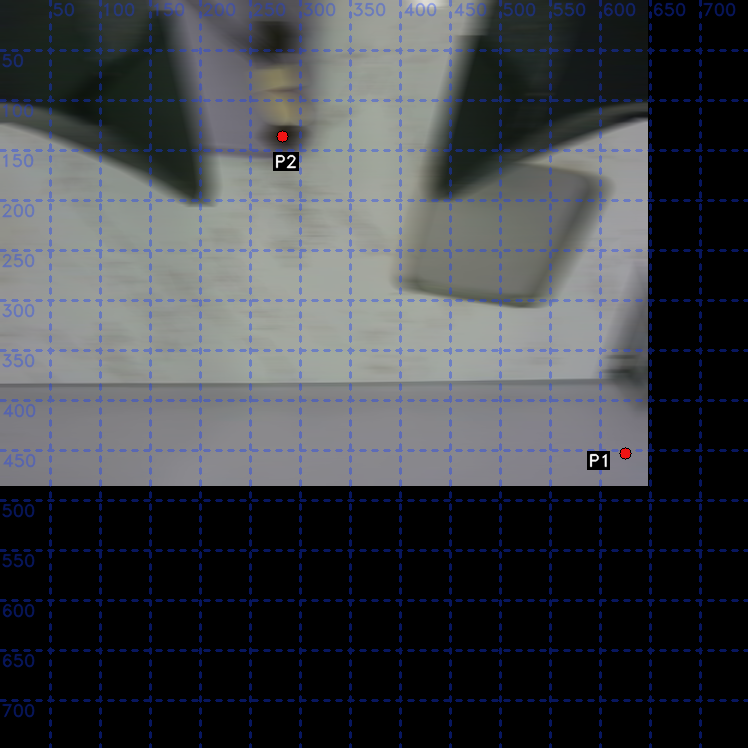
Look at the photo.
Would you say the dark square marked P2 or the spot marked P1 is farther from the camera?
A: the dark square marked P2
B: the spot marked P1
B
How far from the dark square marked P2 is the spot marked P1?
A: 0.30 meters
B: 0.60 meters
B
